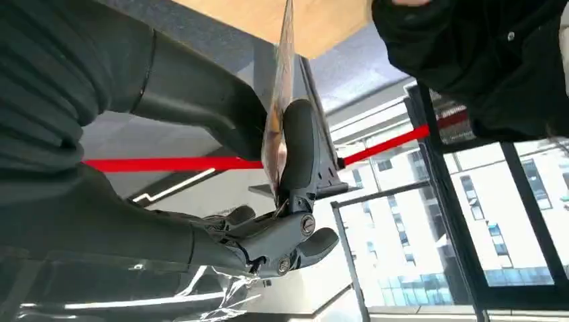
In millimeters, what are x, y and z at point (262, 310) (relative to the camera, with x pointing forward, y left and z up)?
(3287, 262, -1682)

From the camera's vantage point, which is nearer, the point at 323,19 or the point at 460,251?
the point at 323,19

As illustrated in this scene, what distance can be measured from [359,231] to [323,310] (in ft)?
3.663

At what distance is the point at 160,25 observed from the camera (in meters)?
1.411

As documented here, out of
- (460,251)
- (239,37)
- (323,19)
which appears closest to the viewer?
(323,19)

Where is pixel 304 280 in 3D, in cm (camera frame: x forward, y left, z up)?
(294.0, -19.6, -119.5)

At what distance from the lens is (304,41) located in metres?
0.535

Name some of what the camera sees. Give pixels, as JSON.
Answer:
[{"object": "dark sleeve", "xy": [482, 60]}, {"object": "desk underside", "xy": [298, 20]}, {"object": "card", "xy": [280, 87]}]

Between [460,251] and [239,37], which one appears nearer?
[239,37]

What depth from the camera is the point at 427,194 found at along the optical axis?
328.3cm

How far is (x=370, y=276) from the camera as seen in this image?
367.9 centimetres

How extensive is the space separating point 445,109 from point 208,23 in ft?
4.003

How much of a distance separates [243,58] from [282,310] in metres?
2.595

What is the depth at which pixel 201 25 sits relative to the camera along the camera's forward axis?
4.890 feet

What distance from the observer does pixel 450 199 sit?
2.870 m

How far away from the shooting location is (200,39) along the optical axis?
62.50 inches

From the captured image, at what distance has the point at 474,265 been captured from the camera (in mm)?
2734

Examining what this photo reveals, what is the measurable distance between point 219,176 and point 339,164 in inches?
94.27
